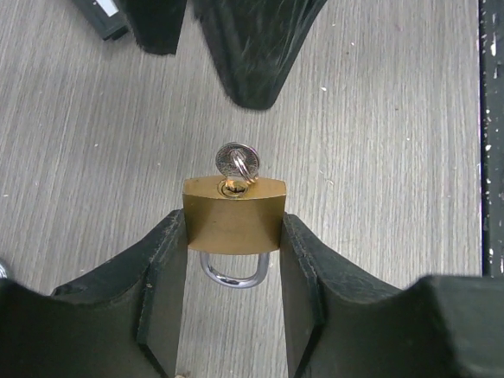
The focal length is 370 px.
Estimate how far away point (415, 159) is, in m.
0.293
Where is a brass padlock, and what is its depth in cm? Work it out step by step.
Position in the image: (232, 202)
Edge pixels: (184, 215), (283, 215)
Apparent size = 283 - 184 = 99 px
Real size: about 3.6 cm
Depth = focal length * real size / apparent size = 370 * 3.6 / 99 = 13.5 cm
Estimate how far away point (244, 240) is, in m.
0.140
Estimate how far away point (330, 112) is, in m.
0.302
